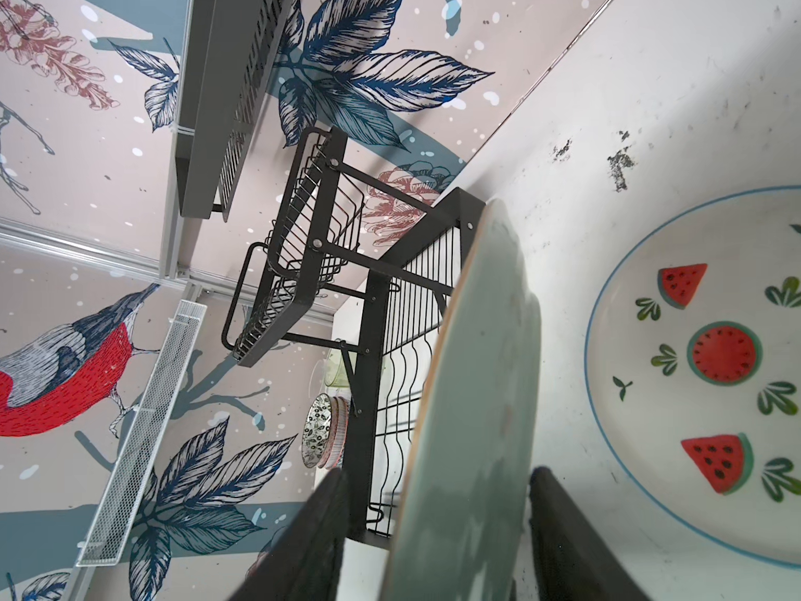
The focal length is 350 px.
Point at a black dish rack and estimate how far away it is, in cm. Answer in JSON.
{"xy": [313, 239], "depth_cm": 32.5}
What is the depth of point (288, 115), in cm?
59.1
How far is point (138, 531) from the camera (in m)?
0.659
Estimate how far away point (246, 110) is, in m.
0.409
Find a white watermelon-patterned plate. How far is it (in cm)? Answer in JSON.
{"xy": [764, 335], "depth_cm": 21.9}
